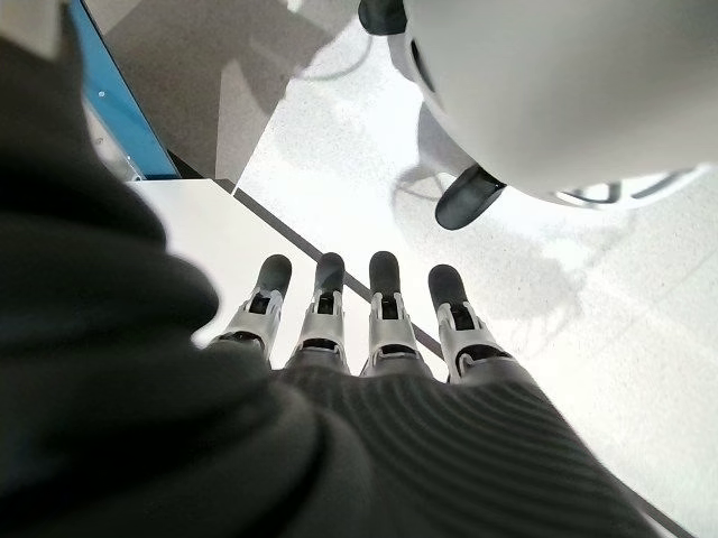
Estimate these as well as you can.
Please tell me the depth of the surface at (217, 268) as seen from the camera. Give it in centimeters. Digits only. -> 38.9
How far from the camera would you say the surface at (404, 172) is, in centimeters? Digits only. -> 53.0
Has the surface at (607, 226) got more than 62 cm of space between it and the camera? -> no
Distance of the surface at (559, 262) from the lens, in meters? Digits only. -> 0.486
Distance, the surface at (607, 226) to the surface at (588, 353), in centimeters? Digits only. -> 18.6
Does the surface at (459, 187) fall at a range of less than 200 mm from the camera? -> no
